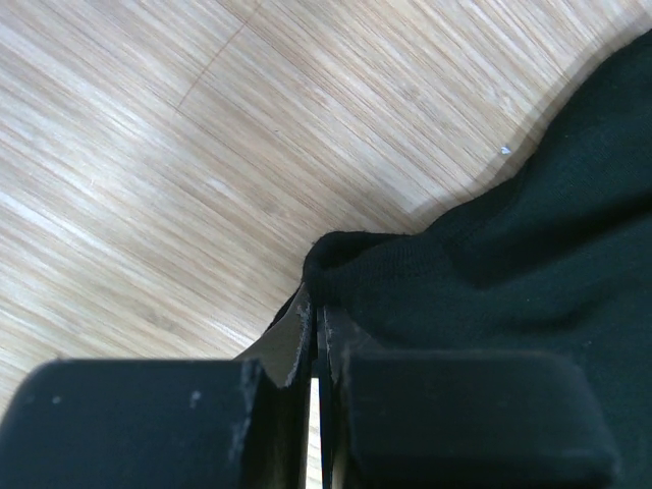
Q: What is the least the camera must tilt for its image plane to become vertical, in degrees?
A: 71
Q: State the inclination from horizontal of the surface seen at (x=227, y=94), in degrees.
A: 0
